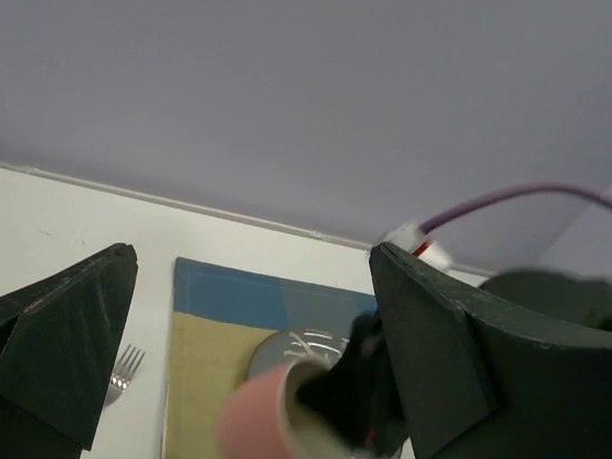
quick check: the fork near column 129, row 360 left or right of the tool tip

left

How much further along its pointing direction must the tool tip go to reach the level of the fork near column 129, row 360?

9.0 cm

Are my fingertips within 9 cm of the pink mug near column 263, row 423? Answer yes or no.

no

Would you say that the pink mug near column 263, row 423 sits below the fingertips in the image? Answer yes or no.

yes

